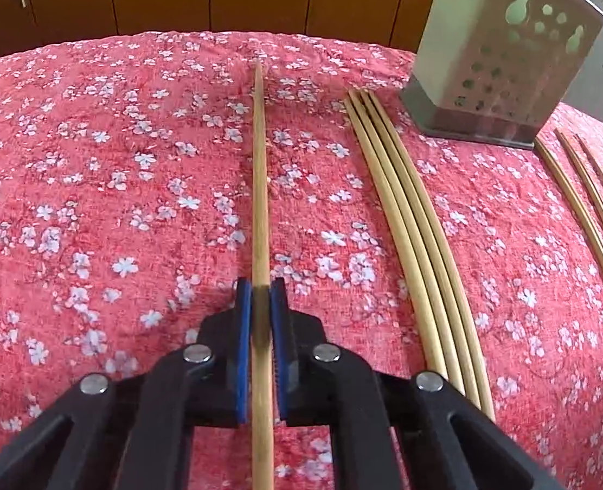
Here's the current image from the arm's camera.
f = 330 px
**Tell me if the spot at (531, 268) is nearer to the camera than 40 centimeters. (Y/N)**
Y

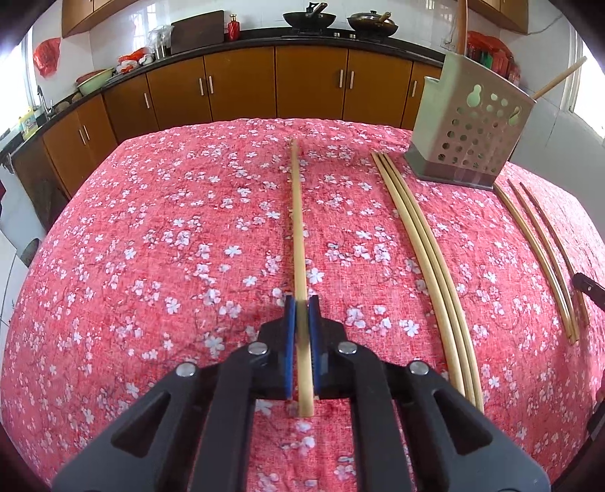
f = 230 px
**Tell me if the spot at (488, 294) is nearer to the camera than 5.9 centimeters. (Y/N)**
N

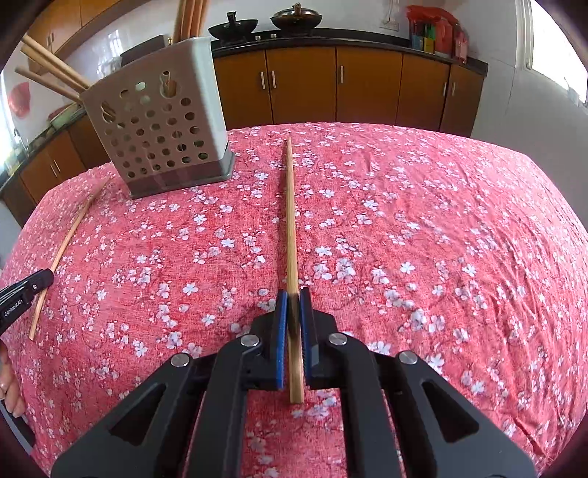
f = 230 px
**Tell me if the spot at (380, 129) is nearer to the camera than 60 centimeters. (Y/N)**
Y

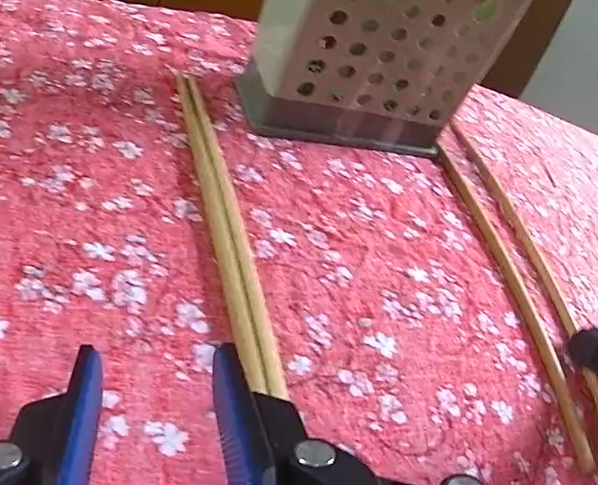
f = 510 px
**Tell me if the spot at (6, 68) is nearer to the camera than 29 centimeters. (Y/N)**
Y

